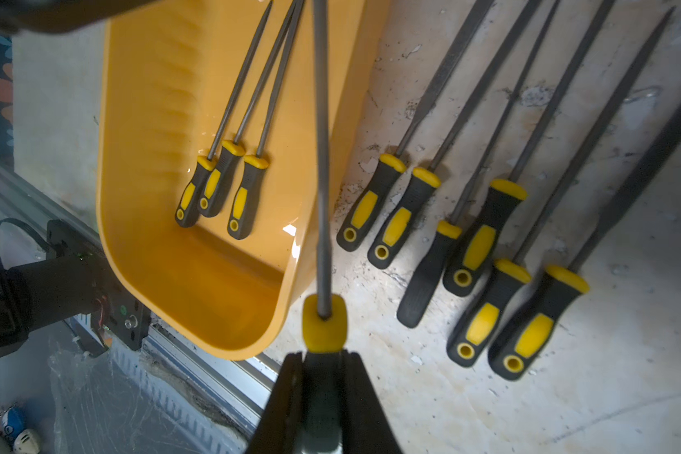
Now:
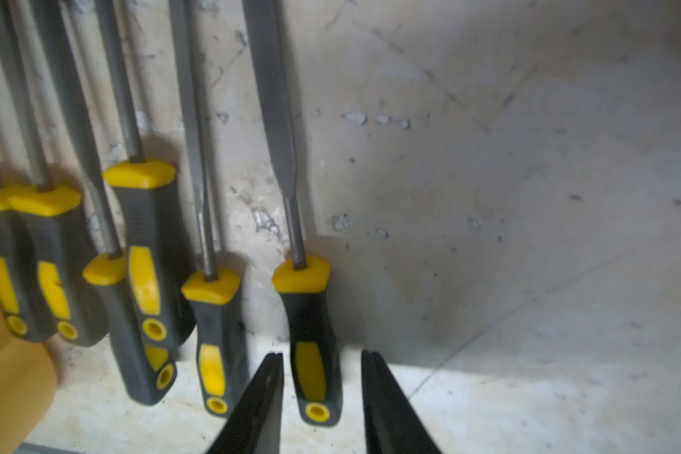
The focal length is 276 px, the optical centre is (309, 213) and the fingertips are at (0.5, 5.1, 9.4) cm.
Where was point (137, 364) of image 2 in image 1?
[424, 294]
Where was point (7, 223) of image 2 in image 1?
[396, 180]
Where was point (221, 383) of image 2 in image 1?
[483, 336]
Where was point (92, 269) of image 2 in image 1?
[443, 225]
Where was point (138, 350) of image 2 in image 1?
[432, 285]
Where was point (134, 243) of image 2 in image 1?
[486, 224]
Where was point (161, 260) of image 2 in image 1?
[495, 240]
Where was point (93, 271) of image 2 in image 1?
[444, 227]
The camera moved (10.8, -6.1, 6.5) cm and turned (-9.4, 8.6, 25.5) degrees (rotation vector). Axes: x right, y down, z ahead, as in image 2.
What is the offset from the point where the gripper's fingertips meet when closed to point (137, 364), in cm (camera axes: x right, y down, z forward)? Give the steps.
Match in image 1: (424, 294)
Lens distortion: small
With the camera's turn undone = (424, 294) rotated by (9.4, -8.6, -25.5) degrees = (389, 201)
Disparity in x = 389 - 137 = 252 px
Pixels from centre = 389 - 309 = 80 px
Depth = (focal length * move right - pixels from centre * move ahead) / disparity = (276 * 10.8 - 80 * 6.5) / 252 = (2980.8 - 520) / 252 = 2460.8 / 252 = 9.8 cm
Right of the camera: about -6.1 cm
Down from the camera: about 5.0 cm
From the fingertips = (right, down, depth) - fingertips = (-6.1, 5.0, 9.8) - (0.5, 5.1, 9.4) = (-6.6, -0.1, 0.4) cm
Would the fingertips close on that exact spot? no
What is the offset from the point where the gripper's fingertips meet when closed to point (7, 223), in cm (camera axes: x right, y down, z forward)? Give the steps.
Match in image 1: (396, 180)
Lens distortion: small
With the camera's turn undone = (396, 180) rotated by (9.4, -8.6, -25.5) degrees = (323, 110)
Disparity in x = 323 - 7 = 316 px
Pixels from centre = 323 - 309 = 14 px
Depth = (focal length * move right - pixels from centre * move ahead) / disparity = (276 * 10.8 - 14 * 6.5) / 316 = (2980.8 - 91) / 316 = 2889.8 / 316 = 9.1 cm
Right of the camera = (x - centre x) * depth / focal length = (7 - 309) * 9.1 / 276 = -10.0 cm
Down from the camera = (y - centre y) * depth / focal length = (223 - 213) * 9.1 / 276 = 0.3 cm
From the fingertips = (right, down, depth) - fingertips = (-10.0, 0.3, 9.1) - (0.5, 5.1, 9.4) = (-10.5, -4.8, -0.3) cm
Would the fingertips close on that exact spot? no
